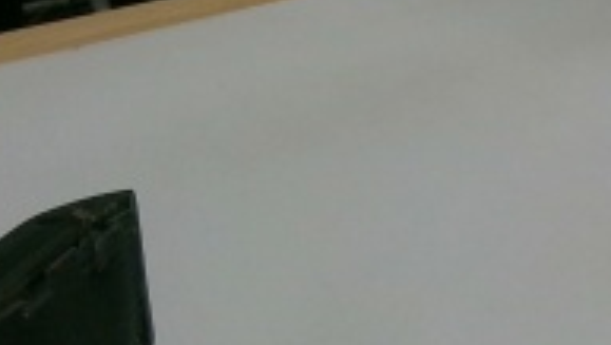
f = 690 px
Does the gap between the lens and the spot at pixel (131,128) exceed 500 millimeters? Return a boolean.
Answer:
false
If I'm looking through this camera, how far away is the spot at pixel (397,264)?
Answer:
24.5 centimeters
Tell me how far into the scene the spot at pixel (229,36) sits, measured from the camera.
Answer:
41.5 centimeters
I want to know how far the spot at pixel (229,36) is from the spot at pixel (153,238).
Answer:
17.9 centimeters
